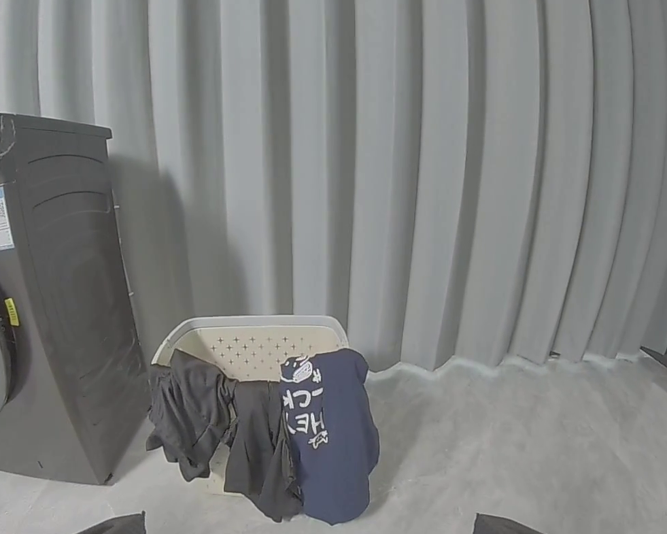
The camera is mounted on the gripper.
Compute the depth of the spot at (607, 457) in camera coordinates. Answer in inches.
Around 30.7in.
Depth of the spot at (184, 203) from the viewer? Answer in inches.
Around 38.5in.
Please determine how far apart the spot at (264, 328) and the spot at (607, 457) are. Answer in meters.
Around 1.032m.
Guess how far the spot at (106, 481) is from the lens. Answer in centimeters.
Around 65.4cm.
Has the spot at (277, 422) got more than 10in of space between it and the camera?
Yes.
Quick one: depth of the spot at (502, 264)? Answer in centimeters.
Around 116.6cm.
